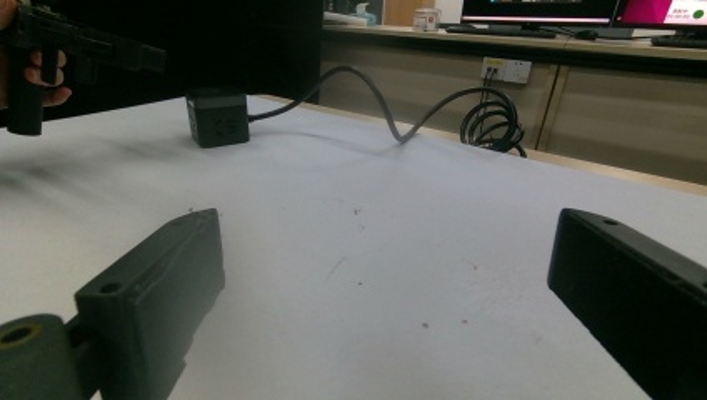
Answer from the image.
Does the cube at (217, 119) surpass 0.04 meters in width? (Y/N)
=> Y
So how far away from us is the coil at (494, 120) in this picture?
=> 0.493 meters
